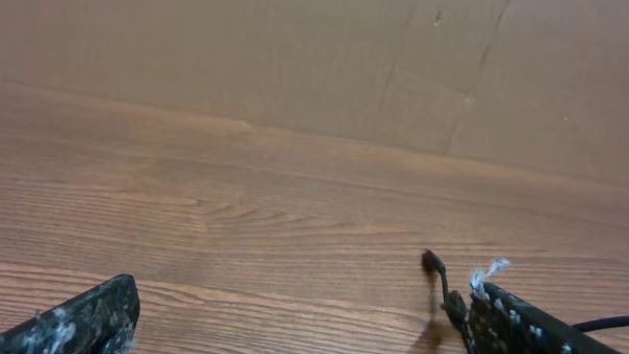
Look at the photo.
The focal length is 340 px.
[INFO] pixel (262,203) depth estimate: 0.406 m
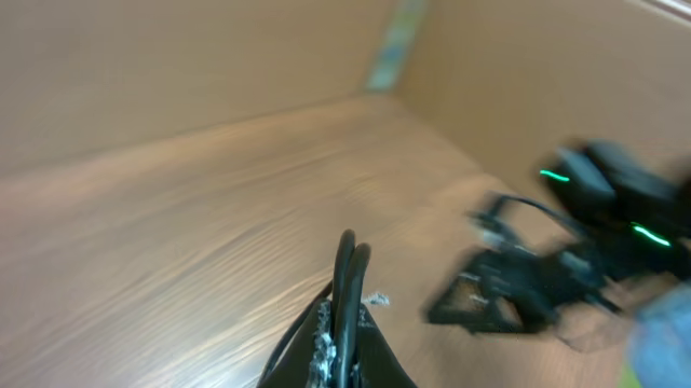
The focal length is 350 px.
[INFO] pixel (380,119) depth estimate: 0.923 m
